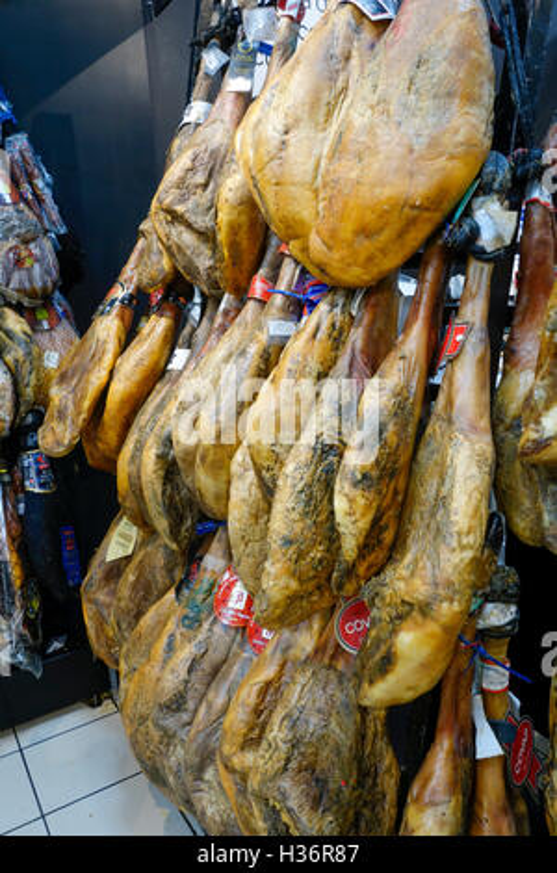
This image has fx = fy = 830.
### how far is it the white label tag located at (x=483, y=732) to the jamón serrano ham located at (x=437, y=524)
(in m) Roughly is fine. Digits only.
0.36

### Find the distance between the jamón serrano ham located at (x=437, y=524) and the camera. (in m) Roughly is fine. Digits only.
1.06

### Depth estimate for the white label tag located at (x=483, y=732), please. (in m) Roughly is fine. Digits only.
1.20

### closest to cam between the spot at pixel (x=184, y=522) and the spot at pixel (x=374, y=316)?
spot at pixel (x=374, y=316)

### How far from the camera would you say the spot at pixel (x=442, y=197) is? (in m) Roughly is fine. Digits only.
1.07

